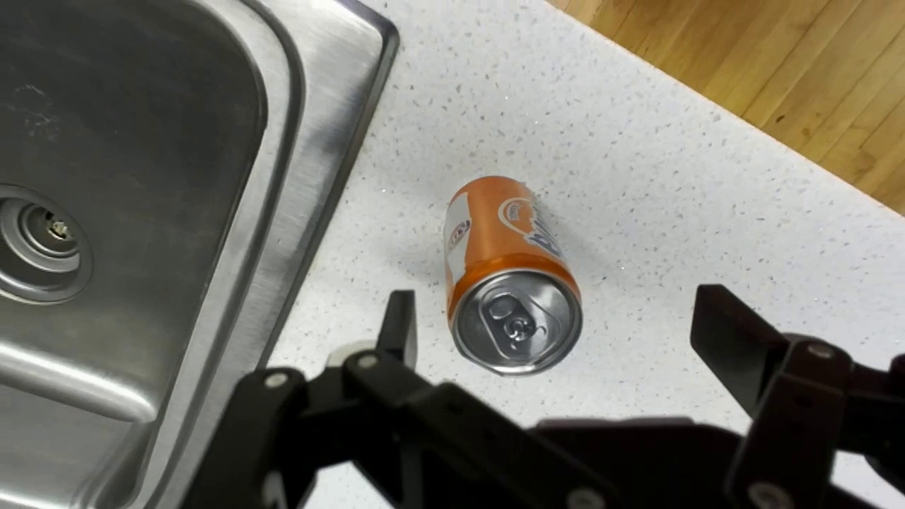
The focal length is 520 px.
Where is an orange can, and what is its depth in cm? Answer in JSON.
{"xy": [513, 297], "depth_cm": 20.4}
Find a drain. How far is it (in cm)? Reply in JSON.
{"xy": [45, 253], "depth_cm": 47.7}
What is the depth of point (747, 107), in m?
1.09
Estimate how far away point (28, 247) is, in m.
0.48
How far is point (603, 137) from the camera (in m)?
0.28
